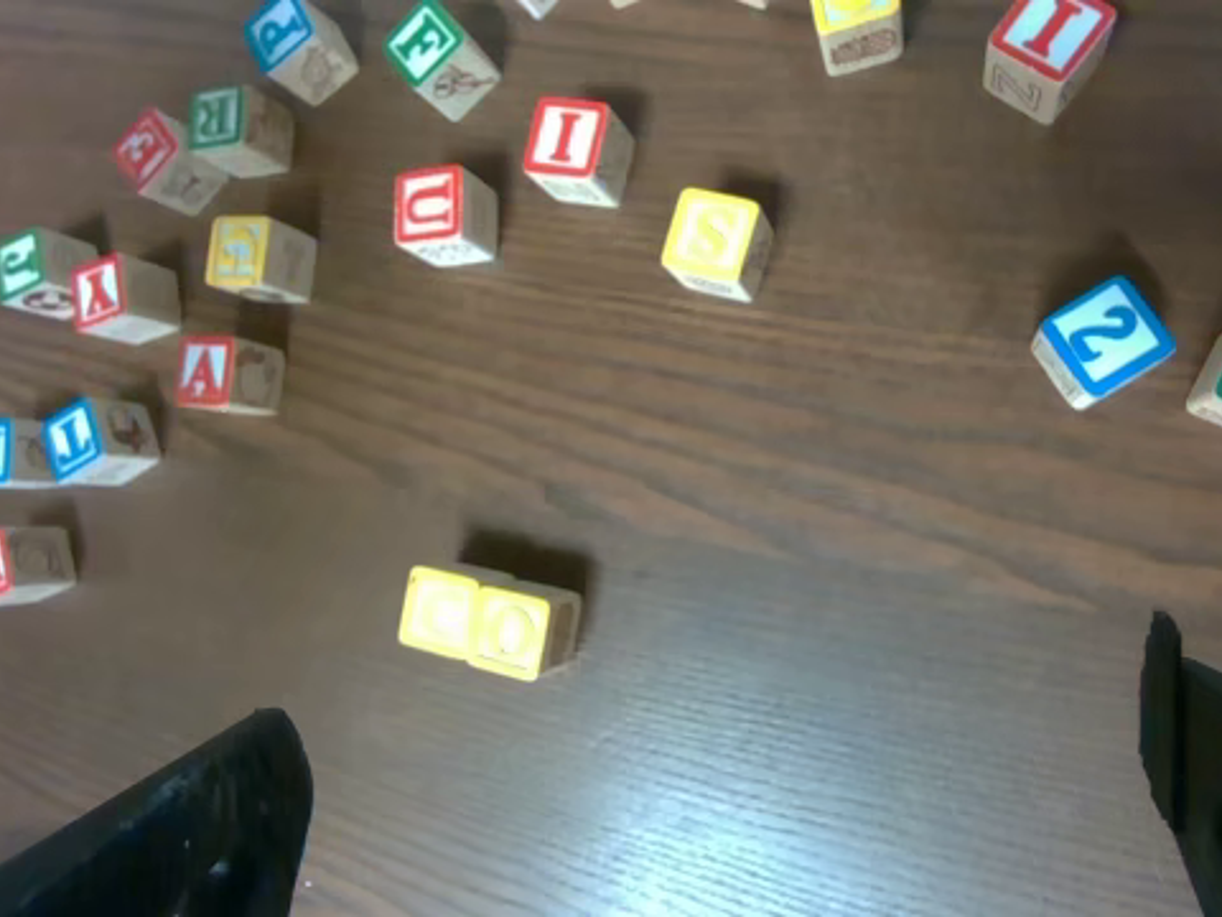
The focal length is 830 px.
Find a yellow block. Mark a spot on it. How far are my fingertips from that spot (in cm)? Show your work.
Where the fingertips would meet: at (698, 758), depth: about 9.5 cm
Yellow block: at (716, 217), depth: about 29.4 cm
Forward = object depth - fingertip depth = 29.4 - 9.5 = 19.9 cm
Right of the fingertips: about 0.6 cm
Down from the fingertips: about -11.9 cm
Distance = sqrt(forward^2 + right^2 + down^2) = sqrt(19.9^2 + 0.6^2 + (-11.9)^2) = 23.2 cm
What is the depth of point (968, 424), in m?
0.294
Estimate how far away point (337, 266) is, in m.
0.374
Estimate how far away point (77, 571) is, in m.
0.399
